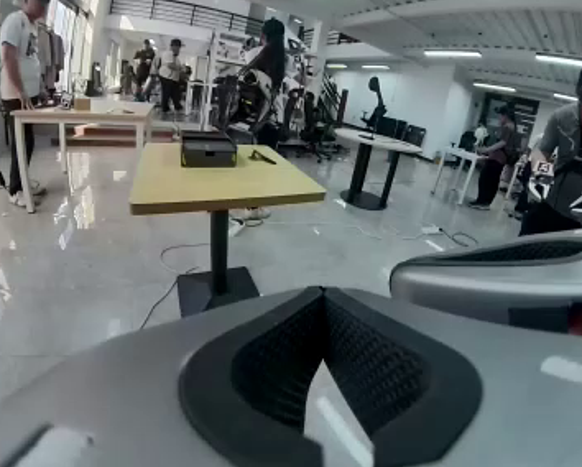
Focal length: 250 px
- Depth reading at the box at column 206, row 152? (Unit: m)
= 4.2
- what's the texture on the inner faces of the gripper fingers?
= The inner faces are black with a raised, repeating textured pattern.
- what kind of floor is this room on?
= shiny, light grey floor
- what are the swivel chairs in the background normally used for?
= They're normally used for sitting at a desk or table.
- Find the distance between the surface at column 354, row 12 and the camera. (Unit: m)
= 15.0
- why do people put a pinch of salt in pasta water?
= It seasons the pasta as it cooks.
